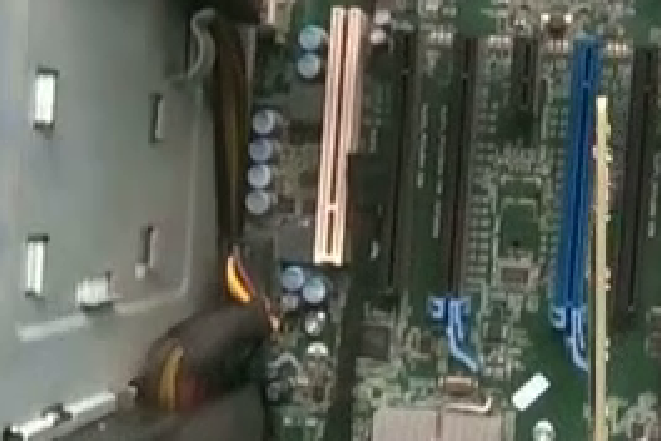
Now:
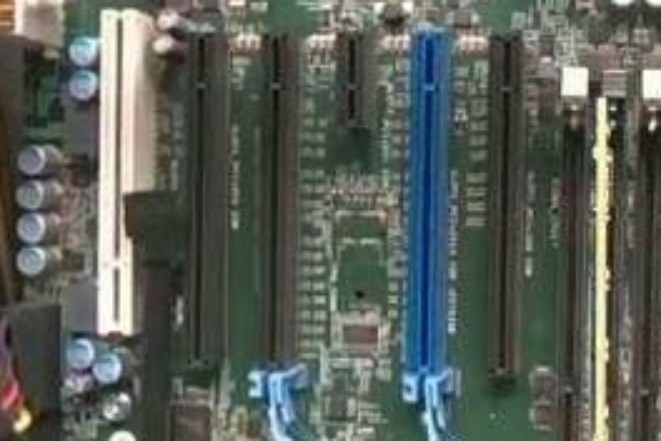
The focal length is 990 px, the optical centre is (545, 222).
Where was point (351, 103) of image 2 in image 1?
[525, 93]
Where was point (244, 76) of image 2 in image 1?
[434, 65]
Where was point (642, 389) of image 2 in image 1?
out of view
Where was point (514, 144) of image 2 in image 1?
[648, 132]
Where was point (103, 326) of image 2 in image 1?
[318, 257]
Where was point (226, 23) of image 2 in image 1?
[422, 23]
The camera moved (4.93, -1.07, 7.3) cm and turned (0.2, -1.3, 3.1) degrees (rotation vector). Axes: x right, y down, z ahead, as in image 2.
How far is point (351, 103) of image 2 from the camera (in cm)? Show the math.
In image 1: (525, 93)
Lens distortion: small
With the camera's turn undone = (525, 93) rotated by (-0.2, 1.3, -3.1) degrees = (541, 97)
Parallax in x = 541 − 351 = 190 px
Pixels from centre = 541 − 545 = -4 px
Depth = (focal length × move right − pixels from centre × move ahead) ÷ parallax = (990 × 4.93 − (-4) × 7.3) ÷ 190 = (4880.7 − (-29.2)) ÷ 190 = 4909.9 ÷ 190 = 25.8 cm
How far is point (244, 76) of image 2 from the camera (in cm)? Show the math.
In image 1: (434, 65)
Lens distortion: small
With the camera's turn undone = (434, 65) rotated by (-0.2, 1.3, -3.1) degrees = (449, 75)
Parallax in x = 449 − 244 = 205 px
Pixels from centre = 449 − 545 = -96 px
Depth = (focal length × move right − pixels from centre × move ahead) ÷ parallax = (990 × 4.93 − (-96) × 7.3) ÷ 205 = (4880.7 − (-700.8)) ÷ 205 = 5581.5 ÷ 205 = 27.2 cm
